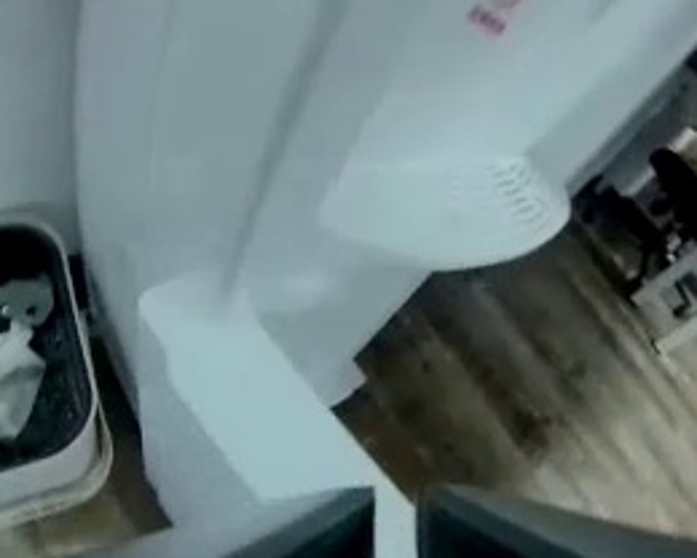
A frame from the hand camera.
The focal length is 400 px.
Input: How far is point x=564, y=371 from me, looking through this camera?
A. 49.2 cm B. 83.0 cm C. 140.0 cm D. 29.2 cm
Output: B
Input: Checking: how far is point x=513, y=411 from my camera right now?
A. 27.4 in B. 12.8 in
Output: A
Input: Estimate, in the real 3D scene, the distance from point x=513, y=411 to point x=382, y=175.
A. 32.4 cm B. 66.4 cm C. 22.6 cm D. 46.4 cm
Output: B
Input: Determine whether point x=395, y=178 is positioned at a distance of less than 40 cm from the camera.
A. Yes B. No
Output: A
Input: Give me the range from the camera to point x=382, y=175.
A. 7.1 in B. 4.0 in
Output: A
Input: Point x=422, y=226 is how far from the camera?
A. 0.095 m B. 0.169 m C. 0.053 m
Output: B
